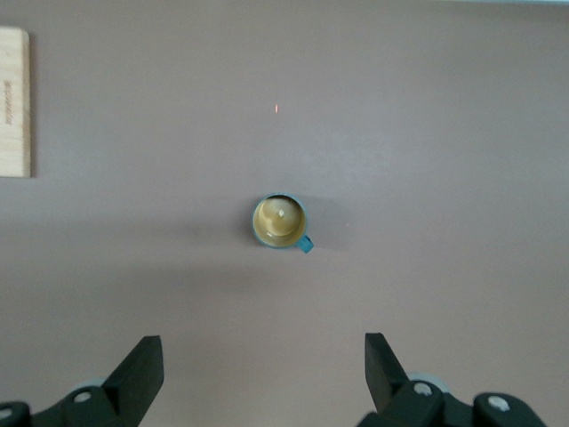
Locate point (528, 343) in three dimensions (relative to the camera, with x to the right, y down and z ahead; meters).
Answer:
(0.436, 0.233, 0.615)

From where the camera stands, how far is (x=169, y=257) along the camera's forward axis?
59.6cm

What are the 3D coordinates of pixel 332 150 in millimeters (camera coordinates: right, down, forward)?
(79, -109, 586)

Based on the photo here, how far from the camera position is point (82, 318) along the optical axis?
0.603 metres

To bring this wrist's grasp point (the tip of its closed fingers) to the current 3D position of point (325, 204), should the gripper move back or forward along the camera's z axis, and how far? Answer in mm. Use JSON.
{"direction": "forward", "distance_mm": 429}

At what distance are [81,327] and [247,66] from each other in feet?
1.772

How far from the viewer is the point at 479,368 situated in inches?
24.30

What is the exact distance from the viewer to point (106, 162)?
0.583 metres

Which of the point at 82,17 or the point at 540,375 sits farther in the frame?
the point at 540,375

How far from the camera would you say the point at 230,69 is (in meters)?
0.574

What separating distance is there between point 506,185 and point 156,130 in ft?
2.001

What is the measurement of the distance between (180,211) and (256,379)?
32.8 cm

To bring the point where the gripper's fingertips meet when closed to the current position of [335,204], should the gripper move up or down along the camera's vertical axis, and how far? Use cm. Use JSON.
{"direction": "up", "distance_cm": 7.8}

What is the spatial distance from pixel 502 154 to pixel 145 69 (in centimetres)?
62.6

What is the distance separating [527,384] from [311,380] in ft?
1.293

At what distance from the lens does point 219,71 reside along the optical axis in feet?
1.884

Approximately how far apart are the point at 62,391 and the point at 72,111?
1.627 ft

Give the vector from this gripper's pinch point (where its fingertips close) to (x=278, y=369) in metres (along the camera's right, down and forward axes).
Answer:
(-0.004, 0.217, 0.450)

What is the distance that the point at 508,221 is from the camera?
598 millimetres

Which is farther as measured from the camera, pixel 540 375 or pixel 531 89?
pixel 540 375

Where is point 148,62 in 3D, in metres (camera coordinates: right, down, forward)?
(-0.231, -0.255, 0.572)

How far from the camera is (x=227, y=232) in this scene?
595 millimetres

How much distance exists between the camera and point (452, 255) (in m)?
0.601

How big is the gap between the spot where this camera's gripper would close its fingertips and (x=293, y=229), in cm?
42.8
